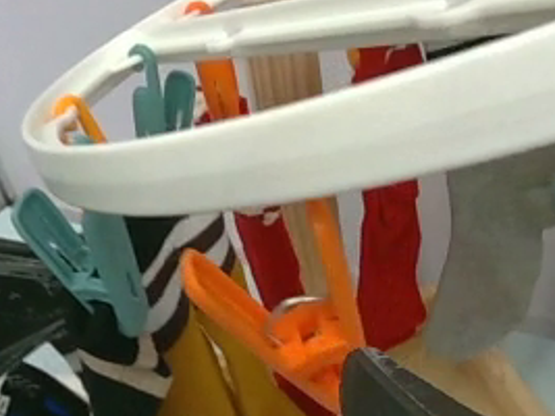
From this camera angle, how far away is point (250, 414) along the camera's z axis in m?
0.310

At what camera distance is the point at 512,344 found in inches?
28.80

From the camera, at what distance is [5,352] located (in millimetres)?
265

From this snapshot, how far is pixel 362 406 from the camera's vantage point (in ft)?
0.440

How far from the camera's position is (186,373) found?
27.6cm

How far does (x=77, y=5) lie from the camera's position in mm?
845

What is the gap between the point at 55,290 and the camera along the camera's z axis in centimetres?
26.3

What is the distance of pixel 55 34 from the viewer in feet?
2.885
